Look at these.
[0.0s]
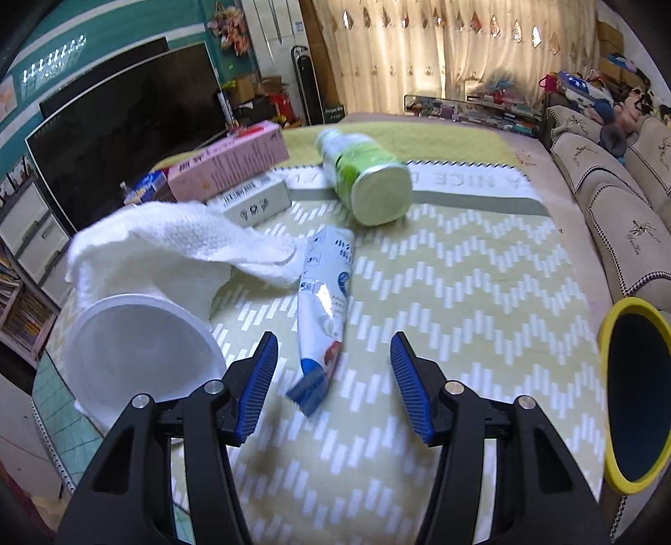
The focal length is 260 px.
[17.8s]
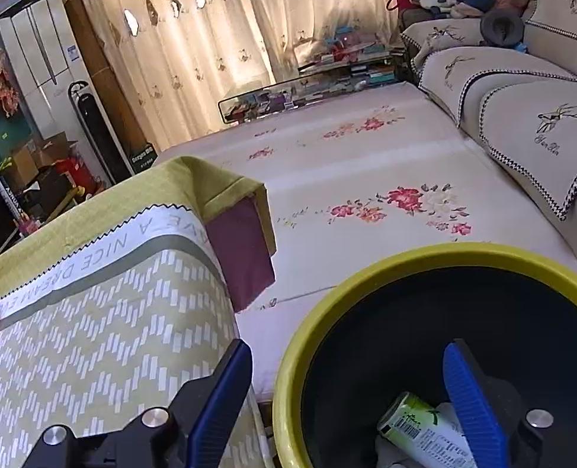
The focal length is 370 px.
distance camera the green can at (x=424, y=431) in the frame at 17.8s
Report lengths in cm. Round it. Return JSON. {"answer_cm": 28}
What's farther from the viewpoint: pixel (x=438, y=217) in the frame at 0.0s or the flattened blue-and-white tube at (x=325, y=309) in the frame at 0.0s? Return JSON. {"answer": "pixel (x=438, y=217) in the frame at 0.0s"}
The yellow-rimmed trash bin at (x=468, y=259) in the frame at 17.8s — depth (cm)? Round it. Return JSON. {"answer_cm": 25}
